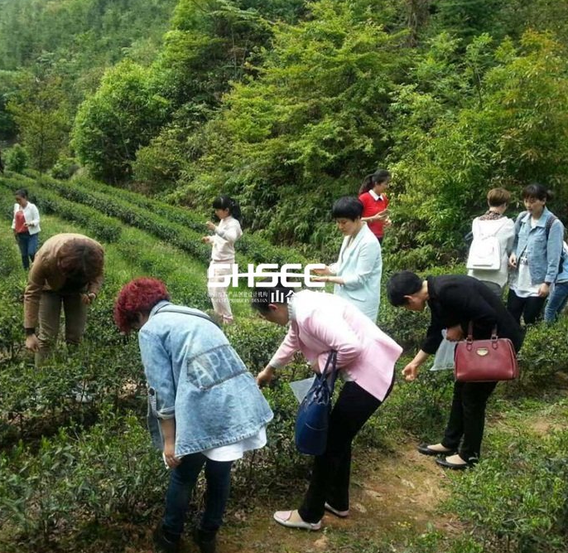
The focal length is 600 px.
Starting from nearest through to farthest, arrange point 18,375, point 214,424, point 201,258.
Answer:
1. point 214,424
2. point 18,375
3. point 201,258

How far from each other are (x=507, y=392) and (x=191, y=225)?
5708 mm

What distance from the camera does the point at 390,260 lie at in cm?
867

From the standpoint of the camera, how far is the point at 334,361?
8.66 ft

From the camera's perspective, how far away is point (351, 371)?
2693mm

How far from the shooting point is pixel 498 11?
11.1 meters

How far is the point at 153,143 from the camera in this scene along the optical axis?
934 centimetres

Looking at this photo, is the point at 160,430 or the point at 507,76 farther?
the point at 507,76

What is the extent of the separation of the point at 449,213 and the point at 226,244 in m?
3.35

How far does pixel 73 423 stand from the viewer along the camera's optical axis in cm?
309

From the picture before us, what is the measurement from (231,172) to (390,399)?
5.86 m

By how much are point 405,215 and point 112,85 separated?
15.8 ft

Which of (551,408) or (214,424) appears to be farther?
(551,408)

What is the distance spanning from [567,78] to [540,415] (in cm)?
540

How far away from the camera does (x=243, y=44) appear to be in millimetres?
9587

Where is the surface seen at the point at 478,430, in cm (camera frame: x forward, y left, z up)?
(348, -113, -90)

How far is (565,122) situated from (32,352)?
245 inches

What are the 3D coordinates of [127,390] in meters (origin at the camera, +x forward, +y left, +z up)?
(4.07, 1.08, -0.78)

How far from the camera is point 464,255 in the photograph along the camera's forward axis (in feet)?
26.3

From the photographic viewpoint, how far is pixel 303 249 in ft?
30.6

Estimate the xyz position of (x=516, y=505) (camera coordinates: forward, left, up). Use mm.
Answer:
(2674, -1039, -1023)

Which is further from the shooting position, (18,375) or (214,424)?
(18,375)

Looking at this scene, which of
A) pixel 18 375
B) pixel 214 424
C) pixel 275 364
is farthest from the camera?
pixel 18 375
